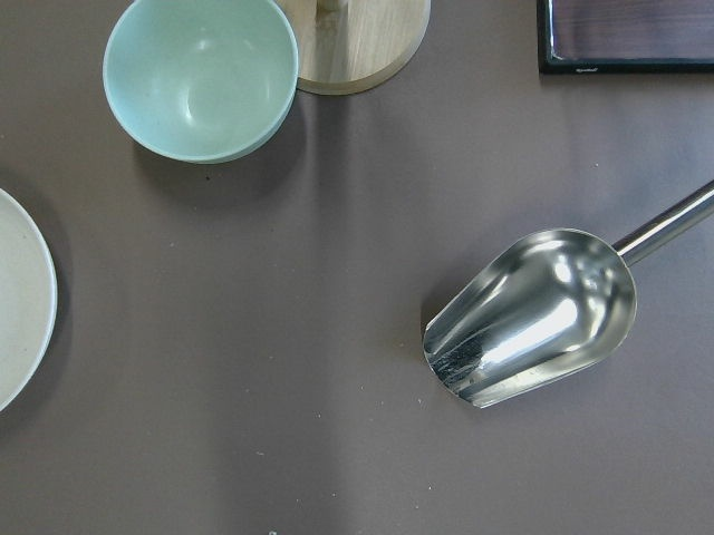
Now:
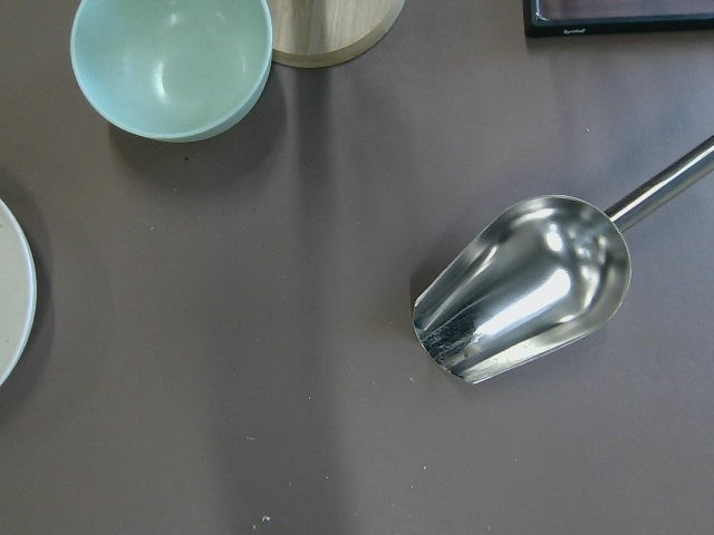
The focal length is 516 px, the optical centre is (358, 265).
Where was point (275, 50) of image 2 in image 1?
[299, 78]
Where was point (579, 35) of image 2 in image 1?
[591, 73]
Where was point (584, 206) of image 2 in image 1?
[592, 240]
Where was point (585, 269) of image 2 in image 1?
[591, 300]
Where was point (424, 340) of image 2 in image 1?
[433, 363]
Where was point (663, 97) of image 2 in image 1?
[670, 136]
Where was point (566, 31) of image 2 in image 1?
[578, 70]
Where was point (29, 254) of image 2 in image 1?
[51, 266]
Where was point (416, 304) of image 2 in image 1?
[427, 329]
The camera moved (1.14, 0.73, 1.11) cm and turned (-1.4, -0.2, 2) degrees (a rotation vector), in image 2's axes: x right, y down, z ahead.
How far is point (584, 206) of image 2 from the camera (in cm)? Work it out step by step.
Same point in image 1: (592, 240)
Lens distortion: small
Corrected for the turn = (592, 240) rotated by (1.4, 0.2, -2) degrees = (593, 219)
Disparity in y = 219 - 206 = 13 px
Pixels from centre = 219 - 265 = -46 px
Depth = (focal length × move down - pixels from centre × move ahead) / disparity = (516 × 0.73 - (-46) × 1.11) / 13 = (376.68 - (-51.06)) / 13 = 427.74 / 13 = 32.9 cm
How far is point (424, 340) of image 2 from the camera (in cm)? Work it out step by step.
Same point in image 1: (433, 363)
Lens distortion: small
Corrected for the turn = (433, 363) rotated by (1.4, 0.2, -2) degrees = (438, 347)
Disparity in x = 438 - 424 = 14 px
Pixels from centre = 438 - 358 = 80 px
Depth = (focal length × move right - pixels from centre × move ahead) / disparity = (516 × 1.14 - 80 × 1.11) / 14 = (588.24 - 88.8) / 14 = 499.44 / 14 = 35.7 cm
